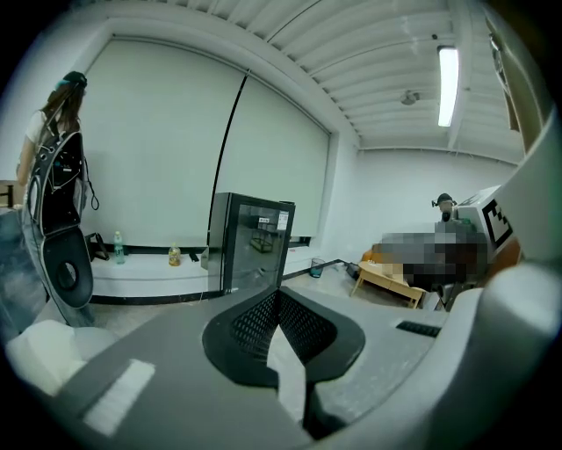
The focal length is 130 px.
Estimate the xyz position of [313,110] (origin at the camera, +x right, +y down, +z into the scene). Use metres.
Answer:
(0.522, -1.723, 1.641)

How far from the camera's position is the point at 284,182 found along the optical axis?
169.9 cm

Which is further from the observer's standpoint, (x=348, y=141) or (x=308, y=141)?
(x=348, y=141)

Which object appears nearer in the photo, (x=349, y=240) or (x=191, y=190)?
(x=191, y=190)

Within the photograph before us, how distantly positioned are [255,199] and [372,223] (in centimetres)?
272.9

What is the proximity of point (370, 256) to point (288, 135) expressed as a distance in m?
2.34

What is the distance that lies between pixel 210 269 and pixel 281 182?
1.30 meters

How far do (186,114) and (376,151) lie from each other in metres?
3.38

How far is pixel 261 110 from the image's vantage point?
128.5cm

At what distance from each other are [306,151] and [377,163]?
70.52 inches

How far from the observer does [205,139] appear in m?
1.02

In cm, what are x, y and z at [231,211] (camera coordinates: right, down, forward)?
(-20.2, -4.7, 54.2)

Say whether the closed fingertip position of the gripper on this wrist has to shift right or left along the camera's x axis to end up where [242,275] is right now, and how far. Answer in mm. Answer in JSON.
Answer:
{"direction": "left", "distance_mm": 194}

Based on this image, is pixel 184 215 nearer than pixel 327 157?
Yes

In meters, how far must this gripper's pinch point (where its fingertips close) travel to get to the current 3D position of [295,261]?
1.79

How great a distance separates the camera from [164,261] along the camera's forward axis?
0.93m

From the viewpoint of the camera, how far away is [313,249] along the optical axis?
227.2cm

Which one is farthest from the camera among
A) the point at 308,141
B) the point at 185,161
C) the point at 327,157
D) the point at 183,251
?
the point at 327,157

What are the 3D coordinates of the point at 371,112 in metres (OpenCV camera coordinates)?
(1.563, -1.847, 1.570)

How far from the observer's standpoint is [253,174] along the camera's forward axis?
4.658 ft

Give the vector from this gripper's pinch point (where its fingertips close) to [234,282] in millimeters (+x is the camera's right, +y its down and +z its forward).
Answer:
(-236, 252, 510)

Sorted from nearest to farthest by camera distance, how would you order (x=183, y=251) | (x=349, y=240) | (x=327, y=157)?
(x=183, y=251) < (x=327, y=157) < (x=349, y=240)

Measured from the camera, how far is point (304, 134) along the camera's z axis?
1751mm

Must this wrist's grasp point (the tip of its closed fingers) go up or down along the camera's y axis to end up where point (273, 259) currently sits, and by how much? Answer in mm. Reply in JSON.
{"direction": "down", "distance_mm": 161}

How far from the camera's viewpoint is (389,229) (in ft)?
7.13

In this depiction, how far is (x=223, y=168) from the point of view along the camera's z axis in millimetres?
1213

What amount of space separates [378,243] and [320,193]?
1.57 meters
